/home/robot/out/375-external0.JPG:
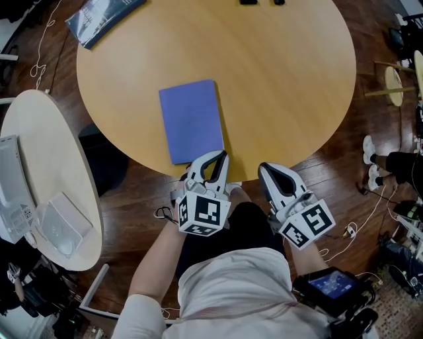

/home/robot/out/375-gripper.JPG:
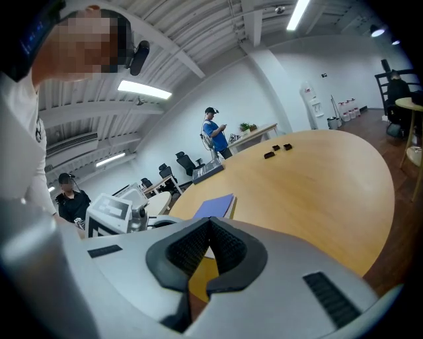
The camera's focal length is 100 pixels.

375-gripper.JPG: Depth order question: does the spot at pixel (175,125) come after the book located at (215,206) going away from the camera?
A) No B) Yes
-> B) Yes
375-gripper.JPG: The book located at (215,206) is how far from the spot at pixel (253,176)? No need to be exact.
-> 0.2m
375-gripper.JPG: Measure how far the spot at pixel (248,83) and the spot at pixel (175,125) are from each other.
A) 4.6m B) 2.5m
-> B) 2.5m
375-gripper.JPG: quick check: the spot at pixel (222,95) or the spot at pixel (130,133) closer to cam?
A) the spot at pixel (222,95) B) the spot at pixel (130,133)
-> A) the spot at pixel (222,95)
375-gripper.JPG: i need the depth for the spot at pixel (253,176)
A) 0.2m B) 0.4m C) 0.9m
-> B) 0.4m
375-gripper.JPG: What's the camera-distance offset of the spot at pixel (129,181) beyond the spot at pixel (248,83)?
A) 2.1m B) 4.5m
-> A) 2.1m
